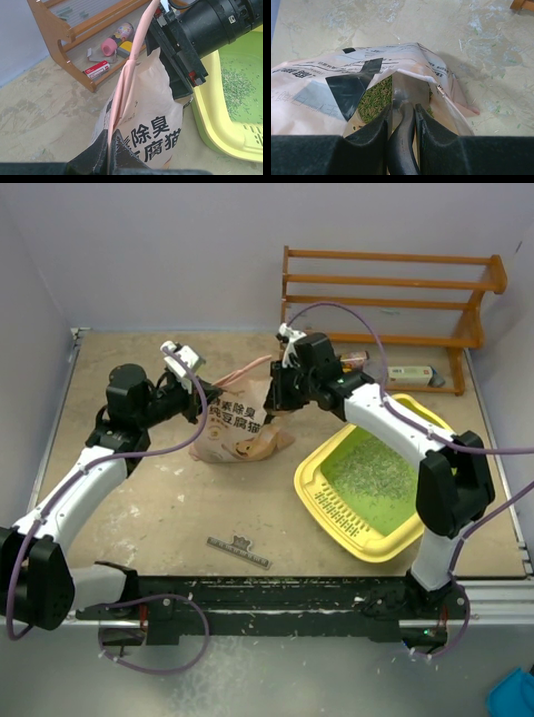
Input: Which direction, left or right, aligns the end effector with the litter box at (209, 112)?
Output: Right.
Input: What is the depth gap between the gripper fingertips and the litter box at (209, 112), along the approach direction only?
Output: 5.2 in.
